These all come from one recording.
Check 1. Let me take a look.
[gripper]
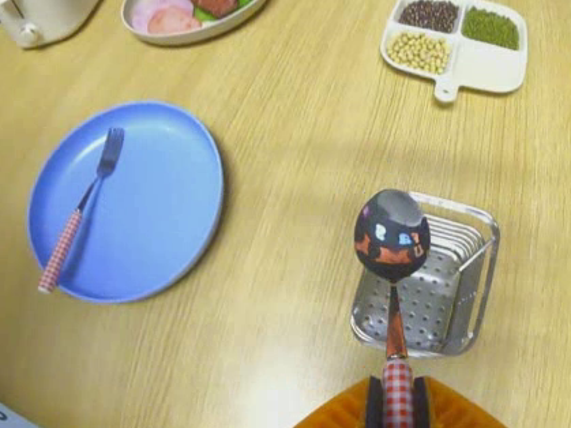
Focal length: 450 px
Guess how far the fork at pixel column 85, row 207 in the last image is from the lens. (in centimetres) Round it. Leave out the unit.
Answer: 39
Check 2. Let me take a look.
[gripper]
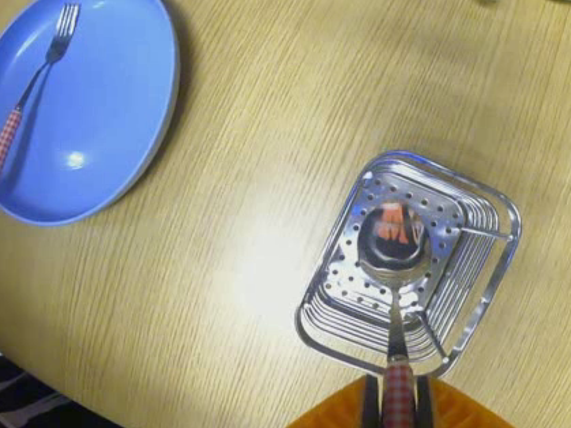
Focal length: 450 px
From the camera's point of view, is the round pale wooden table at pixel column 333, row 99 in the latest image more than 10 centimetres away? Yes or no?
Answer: Yes
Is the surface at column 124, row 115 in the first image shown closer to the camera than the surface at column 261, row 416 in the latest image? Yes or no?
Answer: No
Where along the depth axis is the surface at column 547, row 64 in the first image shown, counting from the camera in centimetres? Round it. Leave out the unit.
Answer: 40
